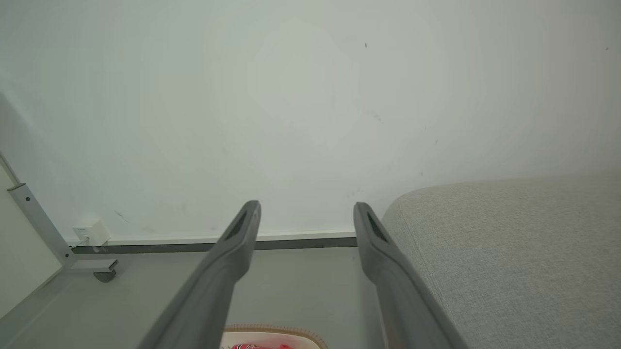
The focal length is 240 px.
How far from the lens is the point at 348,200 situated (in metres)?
0.740

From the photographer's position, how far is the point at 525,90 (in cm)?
54.6

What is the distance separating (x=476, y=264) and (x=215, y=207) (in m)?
0.739

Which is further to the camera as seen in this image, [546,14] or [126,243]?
[126,243]

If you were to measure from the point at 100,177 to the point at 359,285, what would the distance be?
92.0cm

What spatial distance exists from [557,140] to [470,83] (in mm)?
298

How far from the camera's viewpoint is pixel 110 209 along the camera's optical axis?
0.844 metres

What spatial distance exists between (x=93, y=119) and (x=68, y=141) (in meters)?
0.147

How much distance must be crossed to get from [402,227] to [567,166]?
0.620 meters

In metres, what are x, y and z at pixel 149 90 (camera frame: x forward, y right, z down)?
(0.630, -0.441, -0.281)

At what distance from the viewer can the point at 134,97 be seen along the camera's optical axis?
2.105ft

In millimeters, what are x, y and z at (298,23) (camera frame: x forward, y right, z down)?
(530, -29, -389)

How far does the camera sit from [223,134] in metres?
0.671

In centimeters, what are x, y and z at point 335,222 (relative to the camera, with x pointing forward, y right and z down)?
(78.6, 8.3, 9.5)

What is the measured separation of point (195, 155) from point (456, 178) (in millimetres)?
770

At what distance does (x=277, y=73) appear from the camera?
58.4 cm

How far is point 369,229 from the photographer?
0.090m

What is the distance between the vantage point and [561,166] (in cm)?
62.3

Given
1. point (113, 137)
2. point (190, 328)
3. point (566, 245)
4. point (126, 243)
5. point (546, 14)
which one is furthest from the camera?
point (126, 243)

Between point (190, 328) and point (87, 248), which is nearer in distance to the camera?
point (190, 328)

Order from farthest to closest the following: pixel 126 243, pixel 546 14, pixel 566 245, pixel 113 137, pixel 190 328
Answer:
pixel 126 243 → pixel 113 137 → pixel 546 14 → pixel 566 245 → pixel 190 328

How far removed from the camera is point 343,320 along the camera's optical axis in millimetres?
598
